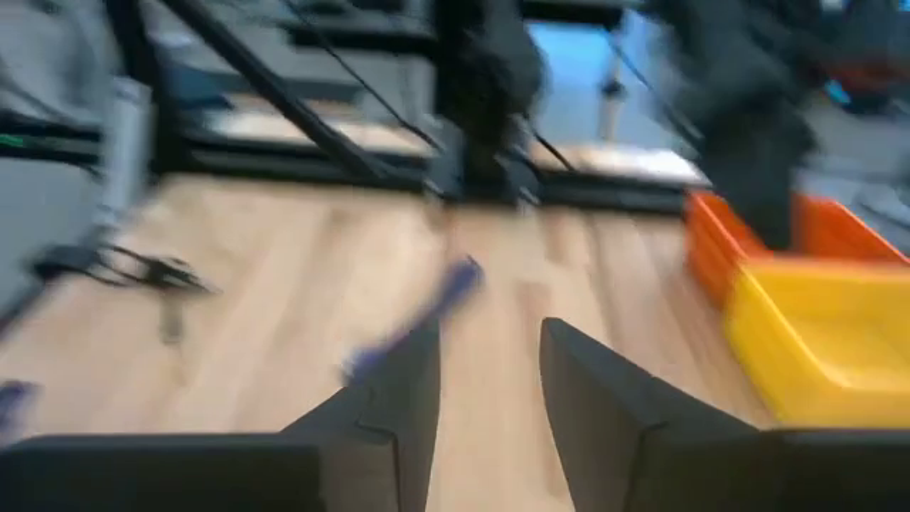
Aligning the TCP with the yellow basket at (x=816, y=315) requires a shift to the right.
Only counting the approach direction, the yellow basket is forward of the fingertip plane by 256 mm.
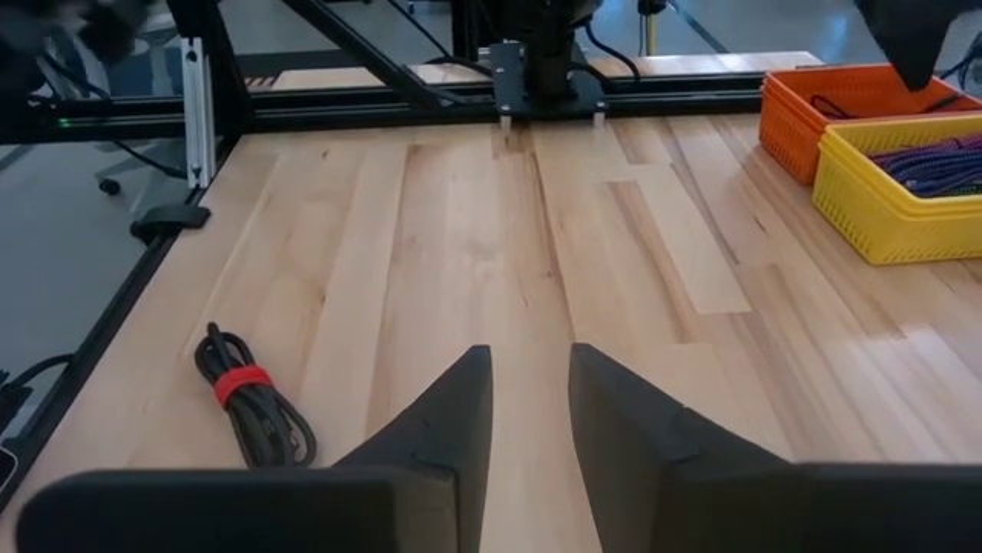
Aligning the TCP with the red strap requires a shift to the left.
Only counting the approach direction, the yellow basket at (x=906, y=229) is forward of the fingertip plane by 251 mm.
